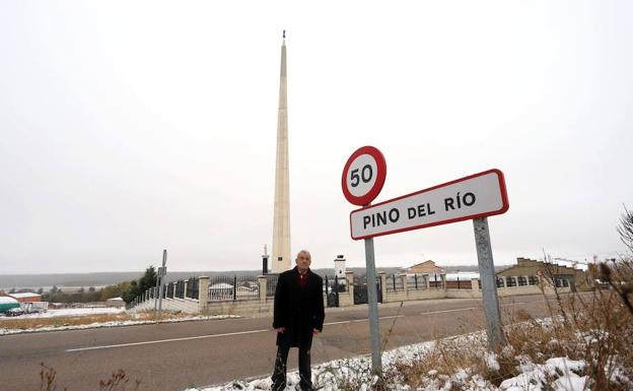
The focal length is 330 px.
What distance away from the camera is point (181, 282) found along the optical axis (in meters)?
22.5

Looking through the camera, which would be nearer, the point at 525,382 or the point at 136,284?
the point at 525,382

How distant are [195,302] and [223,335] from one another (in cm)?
972

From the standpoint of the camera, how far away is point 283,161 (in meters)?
29.0

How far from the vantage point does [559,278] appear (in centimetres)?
365

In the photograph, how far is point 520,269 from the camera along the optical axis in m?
48.1

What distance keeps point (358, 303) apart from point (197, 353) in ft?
50.6

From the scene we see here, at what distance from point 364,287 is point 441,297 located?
343 inches

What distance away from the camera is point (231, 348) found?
721 centimetres

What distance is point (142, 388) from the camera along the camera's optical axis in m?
4.64

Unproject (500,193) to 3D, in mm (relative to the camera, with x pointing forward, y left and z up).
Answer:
(2707, -1532, 17)

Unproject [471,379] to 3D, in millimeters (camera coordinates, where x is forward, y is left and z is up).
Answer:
(2895, -1376, -1633)

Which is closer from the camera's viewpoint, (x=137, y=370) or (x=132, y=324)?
(x=137, y=370)

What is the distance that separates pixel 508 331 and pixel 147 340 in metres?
8.33

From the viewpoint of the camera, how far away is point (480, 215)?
283 cm

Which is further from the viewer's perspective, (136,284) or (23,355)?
(136,284)

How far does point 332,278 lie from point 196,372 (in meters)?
15.8

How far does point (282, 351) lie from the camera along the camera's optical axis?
157 inches

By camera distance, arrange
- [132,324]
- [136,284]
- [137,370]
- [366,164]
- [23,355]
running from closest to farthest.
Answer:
[366,164] < [137,370] < [23,355] < [132,324] < [136,284]

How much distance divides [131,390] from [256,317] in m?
10.5

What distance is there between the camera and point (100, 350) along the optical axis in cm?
717

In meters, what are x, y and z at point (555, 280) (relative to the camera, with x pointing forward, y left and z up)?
(3.35, -2.46, -0.88)

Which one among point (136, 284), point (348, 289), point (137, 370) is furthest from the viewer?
point (136, 284)
